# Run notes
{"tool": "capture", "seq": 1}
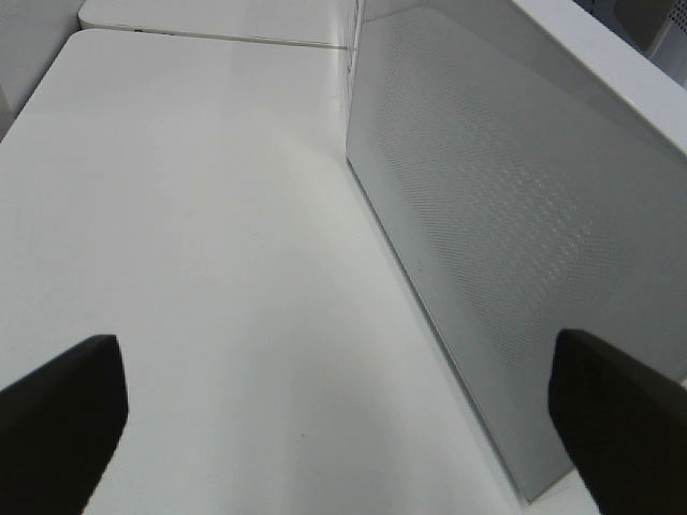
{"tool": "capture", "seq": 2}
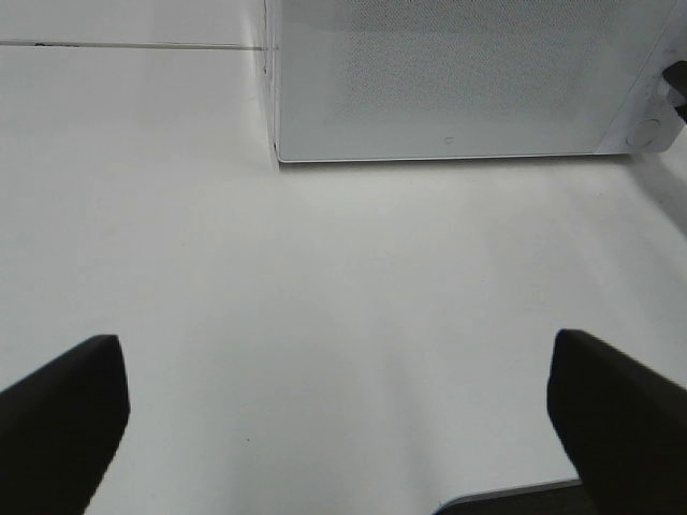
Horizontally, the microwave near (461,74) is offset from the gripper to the right.
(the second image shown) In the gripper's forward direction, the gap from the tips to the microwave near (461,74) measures 38 centimetres.
